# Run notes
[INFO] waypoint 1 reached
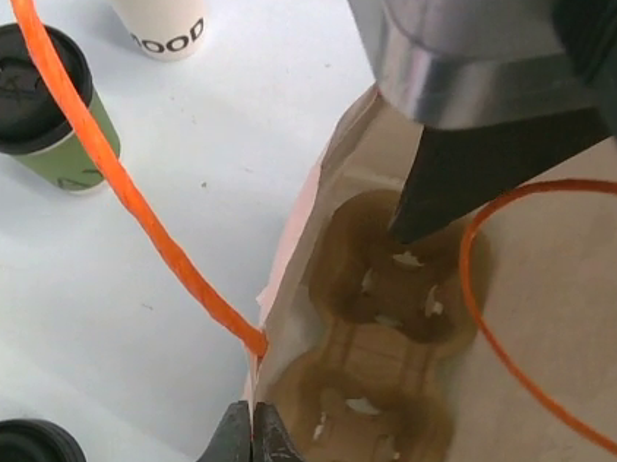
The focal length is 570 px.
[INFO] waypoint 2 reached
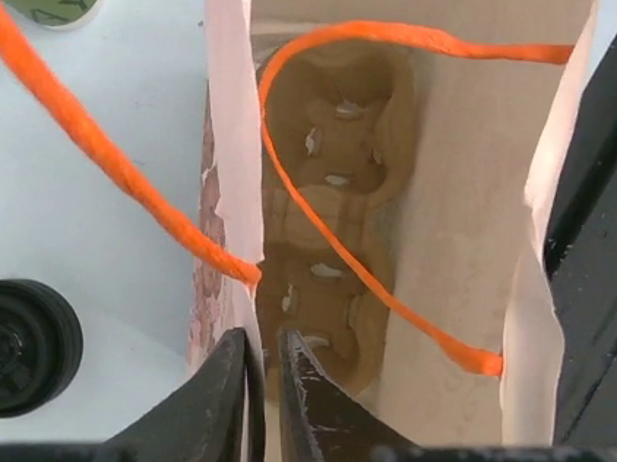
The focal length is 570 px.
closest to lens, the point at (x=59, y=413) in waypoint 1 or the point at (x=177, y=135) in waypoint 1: point at (x=59, y=413) in waypoint 1
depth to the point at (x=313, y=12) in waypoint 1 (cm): 41
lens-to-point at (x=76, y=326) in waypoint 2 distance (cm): 37
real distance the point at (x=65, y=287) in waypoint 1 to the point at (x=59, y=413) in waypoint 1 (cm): 8
